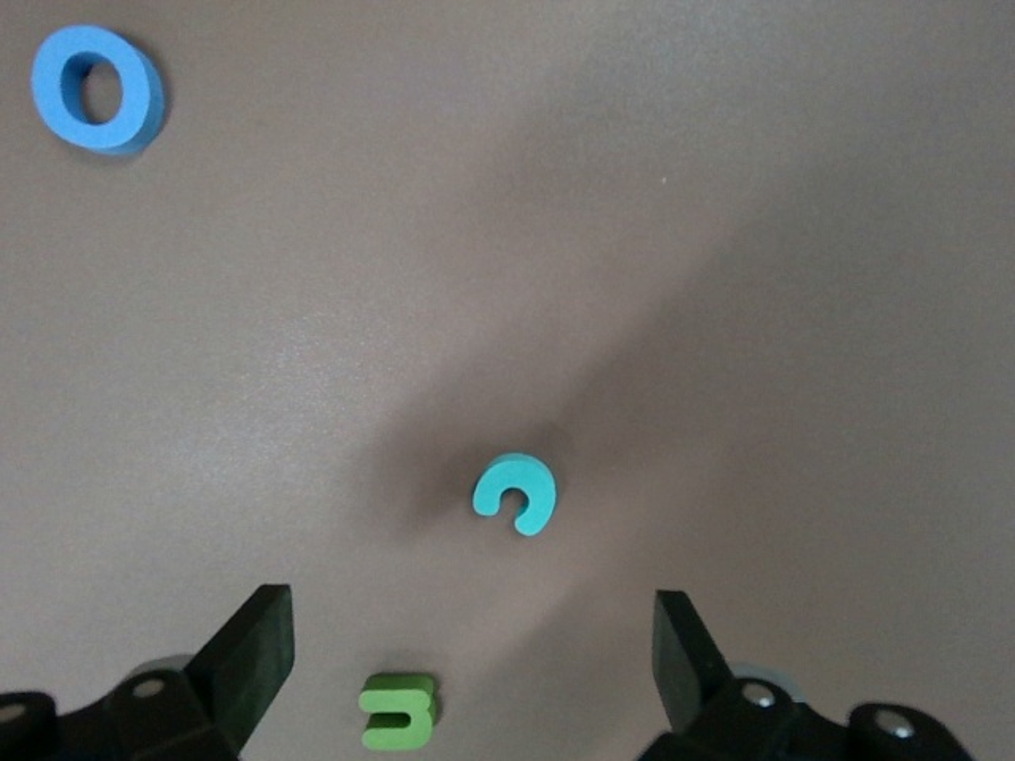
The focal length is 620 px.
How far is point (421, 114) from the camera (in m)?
0.175
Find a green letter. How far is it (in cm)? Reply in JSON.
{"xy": [398, 712], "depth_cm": 21.1}
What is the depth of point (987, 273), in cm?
18.3
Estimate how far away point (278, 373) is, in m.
0.189
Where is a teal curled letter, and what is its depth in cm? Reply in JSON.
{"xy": [517, 468], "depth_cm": 18.6}
